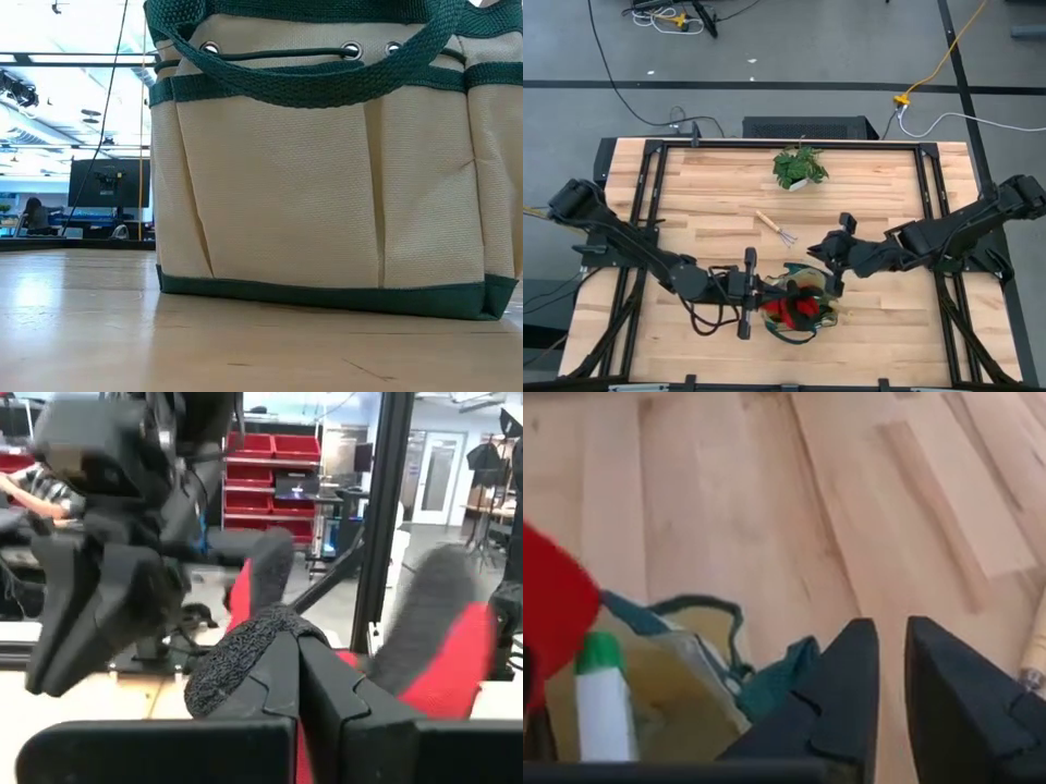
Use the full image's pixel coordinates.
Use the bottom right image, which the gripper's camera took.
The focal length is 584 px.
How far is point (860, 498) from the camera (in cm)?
45.8
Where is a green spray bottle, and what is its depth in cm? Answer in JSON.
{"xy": [597, 706], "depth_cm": 18.4}
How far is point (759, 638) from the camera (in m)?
0.380
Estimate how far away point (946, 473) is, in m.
0.475
